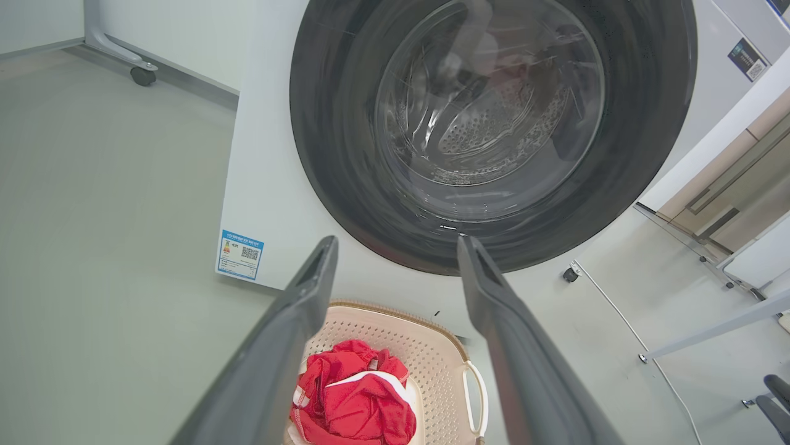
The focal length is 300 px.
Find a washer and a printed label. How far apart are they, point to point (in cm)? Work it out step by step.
Washer: pixel (445, 119), depth ≈ 42.8 cm
Printed label: pixel (239, 249), depth ≈ 53.1 cm
Gap in the image plane ≈ 39.7 cm
Depth gap = 53.1 − 42.8 = 10.3 cm
Distance = √(gap in the image plane² + depth gap²) = √(39.7² + 10.3²) = 41.0 cm
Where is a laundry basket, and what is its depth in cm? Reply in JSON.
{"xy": [429, 350], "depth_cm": 55.6}
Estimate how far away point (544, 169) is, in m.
0.460
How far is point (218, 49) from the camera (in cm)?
99.7
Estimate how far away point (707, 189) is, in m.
2.872
